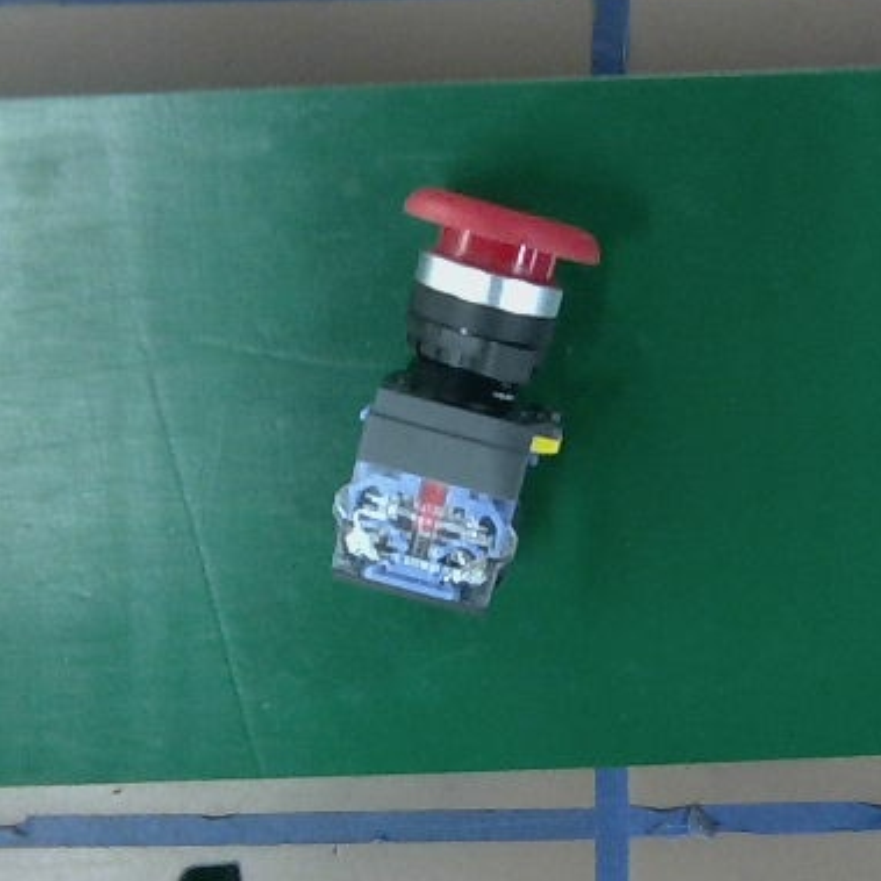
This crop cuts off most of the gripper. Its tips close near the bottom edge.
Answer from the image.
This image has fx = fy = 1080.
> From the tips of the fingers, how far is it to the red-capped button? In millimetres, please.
I estimate 118 millimetres.
